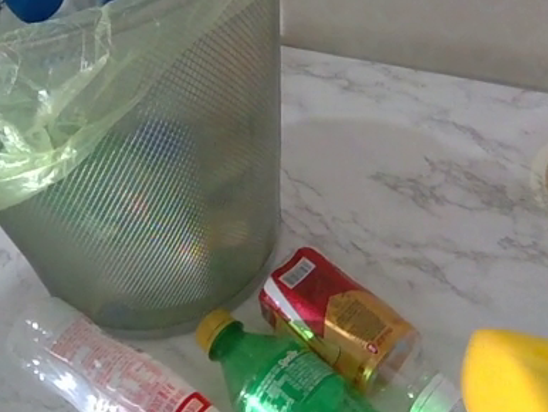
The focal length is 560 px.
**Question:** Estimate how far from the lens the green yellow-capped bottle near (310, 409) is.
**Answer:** roughly 314 mm

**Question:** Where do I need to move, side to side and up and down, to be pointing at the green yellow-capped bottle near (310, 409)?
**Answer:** 62 mm to the right / 197 mm down

